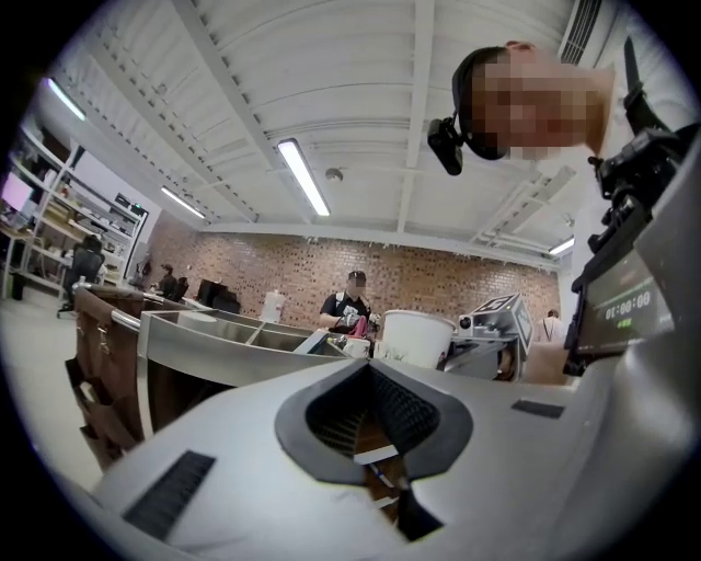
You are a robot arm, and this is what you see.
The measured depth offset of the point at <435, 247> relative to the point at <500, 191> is 0.97 metres.
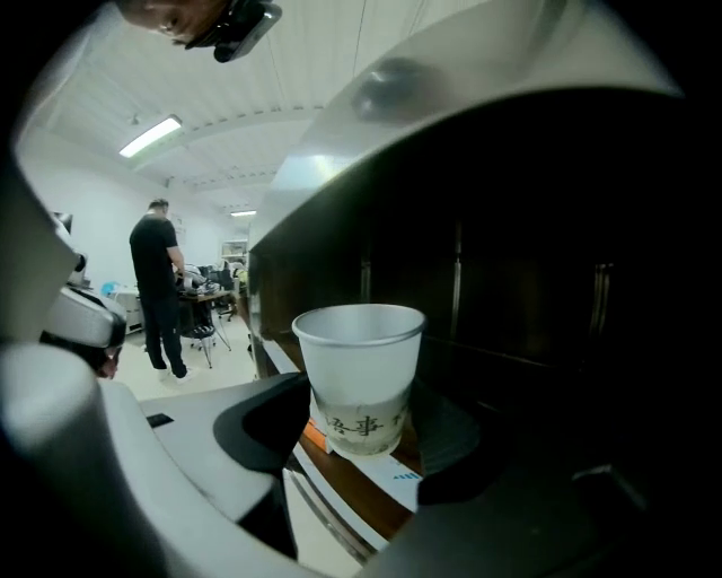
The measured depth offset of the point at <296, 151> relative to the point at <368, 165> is 0.06 metres.
